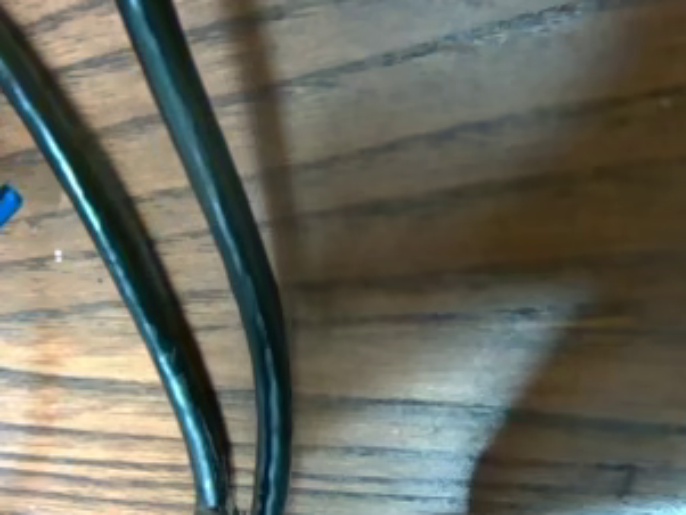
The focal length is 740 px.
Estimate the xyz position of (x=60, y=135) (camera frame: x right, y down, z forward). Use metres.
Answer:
(-0.035, -0.015, 0.092)

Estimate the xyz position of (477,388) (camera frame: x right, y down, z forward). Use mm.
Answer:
(16, 16, 88)

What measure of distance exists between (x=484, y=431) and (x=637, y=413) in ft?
0.060

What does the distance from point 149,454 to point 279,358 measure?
36 millimetres

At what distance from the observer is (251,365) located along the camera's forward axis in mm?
99

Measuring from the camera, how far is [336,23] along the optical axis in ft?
0.247

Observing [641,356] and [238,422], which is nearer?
[641,356]

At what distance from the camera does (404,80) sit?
0.075 metres

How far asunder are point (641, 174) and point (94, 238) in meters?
0.066

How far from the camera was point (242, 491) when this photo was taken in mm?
111

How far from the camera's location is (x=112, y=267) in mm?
97

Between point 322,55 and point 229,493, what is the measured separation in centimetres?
6.7

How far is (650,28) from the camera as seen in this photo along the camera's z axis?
65mm

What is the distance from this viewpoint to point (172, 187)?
0.091m

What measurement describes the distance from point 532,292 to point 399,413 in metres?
0.025

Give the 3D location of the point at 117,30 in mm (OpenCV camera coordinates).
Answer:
(-25, -25, 84)

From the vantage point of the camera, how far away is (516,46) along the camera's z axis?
7.0 centimetres

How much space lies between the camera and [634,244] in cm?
7.4

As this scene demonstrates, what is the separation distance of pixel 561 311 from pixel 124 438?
0.235 ft

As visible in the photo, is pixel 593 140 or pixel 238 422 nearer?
pixel 593 140

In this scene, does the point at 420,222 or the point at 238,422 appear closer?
the point at 420,222
